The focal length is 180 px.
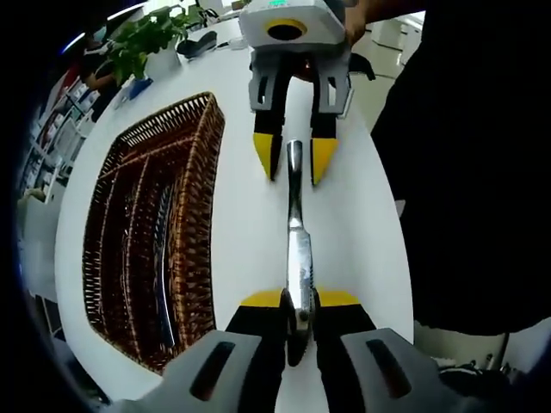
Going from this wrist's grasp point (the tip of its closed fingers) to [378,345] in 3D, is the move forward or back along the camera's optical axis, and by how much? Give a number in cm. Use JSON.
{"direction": "back", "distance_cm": 7.5}

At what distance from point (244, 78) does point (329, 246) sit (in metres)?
0.346

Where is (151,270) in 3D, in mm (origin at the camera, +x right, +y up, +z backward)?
(-168, -70, -161)

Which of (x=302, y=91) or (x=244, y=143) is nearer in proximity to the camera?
(x=244, y=143)

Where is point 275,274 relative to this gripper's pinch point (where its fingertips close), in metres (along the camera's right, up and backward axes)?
(-0.013, -0.008, -0.037)

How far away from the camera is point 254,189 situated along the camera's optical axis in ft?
0.631

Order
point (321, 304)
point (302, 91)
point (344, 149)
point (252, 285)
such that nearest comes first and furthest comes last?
point (321, 304) → point (252, 285) → point (344, 149) → point (302, 91)

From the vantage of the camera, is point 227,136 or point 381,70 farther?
point 381,70

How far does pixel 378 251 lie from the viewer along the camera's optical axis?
0.527 feet

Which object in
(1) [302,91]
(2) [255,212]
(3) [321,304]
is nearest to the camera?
(3) [321,304]

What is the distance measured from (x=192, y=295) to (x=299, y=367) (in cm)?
12.0

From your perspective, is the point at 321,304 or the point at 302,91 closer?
the point at 321,304

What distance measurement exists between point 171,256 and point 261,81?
0.669 feet

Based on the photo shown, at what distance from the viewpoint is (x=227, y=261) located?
0.550ft

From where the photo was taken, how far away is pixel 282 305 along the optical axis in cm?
9.1

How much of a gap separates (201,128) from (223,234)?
0.122 m

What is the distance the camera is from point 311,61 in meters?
0.116

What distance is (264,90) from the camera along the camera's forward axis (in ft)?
0.445

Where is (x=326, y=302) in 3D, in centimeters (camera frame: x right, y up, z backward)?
(1.9, -4.9, -8.9)

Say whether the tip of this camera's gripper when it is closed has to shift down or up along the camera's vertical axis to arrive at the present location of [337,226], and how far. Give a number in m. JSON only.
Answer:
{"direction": "up", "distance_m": 0.036}

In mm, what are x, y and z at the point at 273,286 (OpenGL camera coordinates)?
(-17, -69, -157)

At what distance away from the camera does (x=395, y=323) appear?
0.133m

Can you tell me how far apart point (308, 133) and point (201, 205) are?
15.2cm

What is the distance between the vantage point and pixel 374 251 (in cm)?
16.1

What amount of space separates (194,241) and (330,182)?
14.8cm

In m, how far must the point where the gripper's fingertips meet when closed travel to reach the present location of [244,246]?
0.067

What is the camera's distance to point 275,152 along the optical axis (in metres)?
0.172
